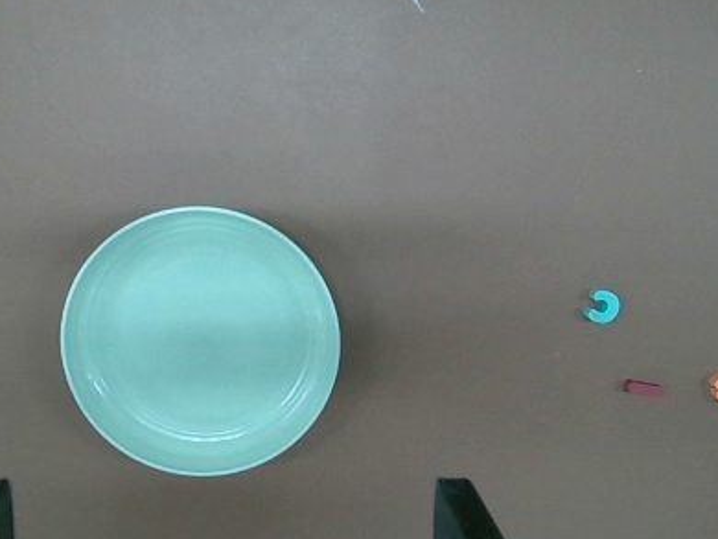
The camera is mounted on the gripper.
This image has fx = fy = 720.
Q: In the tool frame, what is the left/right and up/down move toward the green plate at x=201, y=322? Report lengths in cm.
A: Left by 4.1 cm; down by 4.1 cm
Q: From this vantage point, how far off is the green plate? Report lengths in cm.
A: 52.2 cm
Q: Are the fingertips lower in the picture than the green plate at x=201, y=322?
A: Yes
